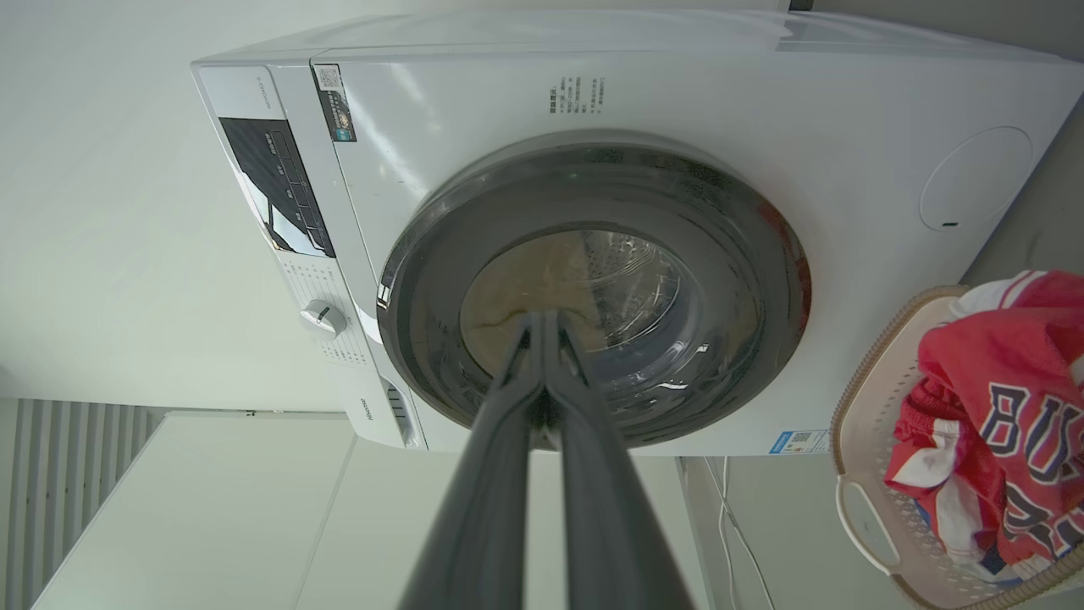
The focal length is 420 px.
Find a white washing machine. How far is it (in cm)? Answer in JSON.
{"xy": [705, 176], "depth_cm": 34.6}
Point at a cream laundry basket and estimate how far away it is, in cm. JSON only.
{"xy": [938, 587], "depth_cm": 40.0}
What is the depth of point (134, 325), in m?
1.344
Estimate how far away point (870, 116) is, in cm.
36.3
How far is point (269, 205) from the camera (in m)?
0.444
